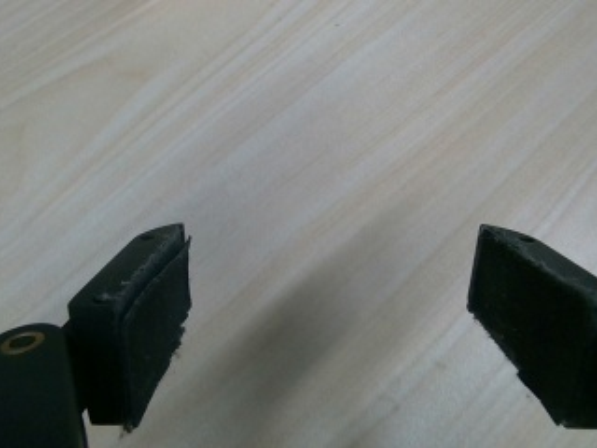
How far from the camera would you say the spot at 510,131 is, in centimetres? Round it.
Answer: 17
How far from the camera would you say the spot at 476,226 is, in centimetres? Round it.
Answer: 16
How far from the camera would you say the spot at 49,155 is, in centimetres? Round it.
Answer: 16
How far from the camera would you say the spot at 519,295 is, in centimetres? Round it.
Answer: 8
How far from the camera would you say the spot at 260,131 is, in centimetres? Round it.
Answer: 16
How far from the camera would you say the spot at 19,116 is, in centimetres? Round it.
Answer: 16
